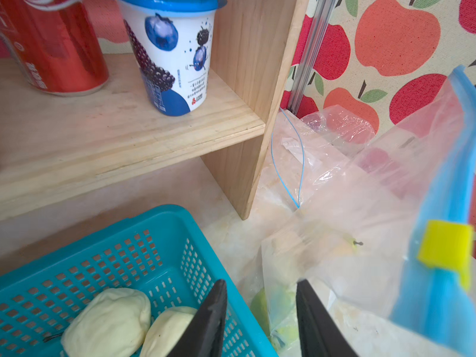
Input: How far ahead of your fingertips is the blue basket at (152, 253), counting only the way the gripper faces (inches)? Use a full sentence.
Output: Along the gripper's pointing direction, the blue basket at (152, 253) lies ahead of the fingertips by 5.4 in.
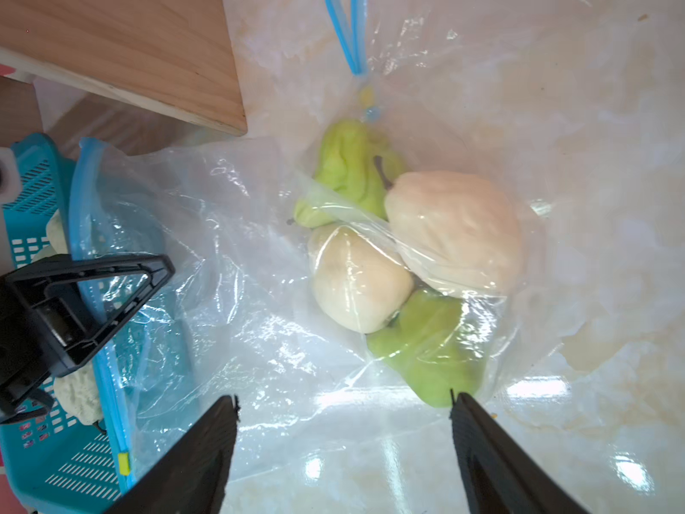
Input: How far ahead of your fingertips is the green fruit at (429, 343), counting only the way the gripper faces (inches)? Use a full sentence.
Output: Along the gripper's pointing direction, the green fruit at (429, 343) lies ahead of the fingertips by 3.1 in.
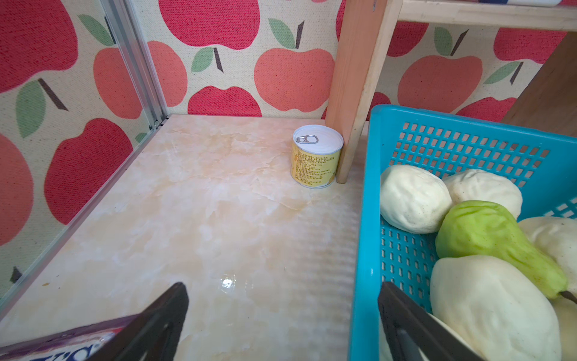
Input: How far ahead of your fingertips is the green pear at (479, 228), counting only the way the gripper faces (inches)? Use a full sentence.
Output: Along the gripper's pointing direction, the green pear at (479, 228) lies ahead of the fingertips by 3.3 in.
